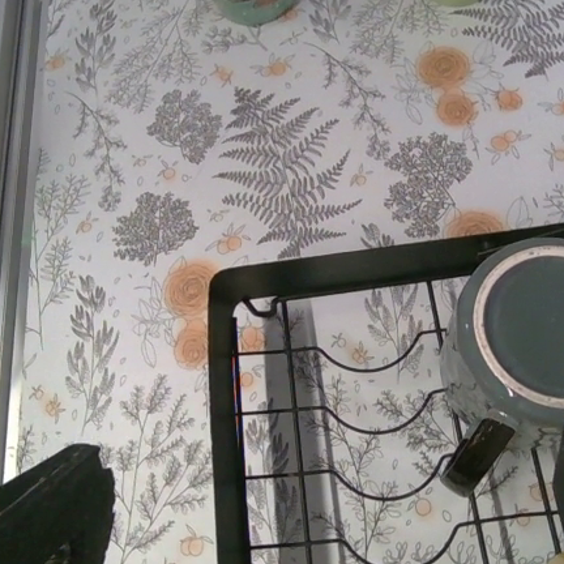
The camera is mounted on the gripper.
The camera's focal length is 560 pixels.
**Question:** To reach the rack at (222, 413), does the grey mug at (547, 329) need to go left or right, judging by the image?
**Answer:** left

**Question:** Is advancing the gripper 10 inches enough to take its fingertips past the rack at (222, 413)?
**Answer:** Yes

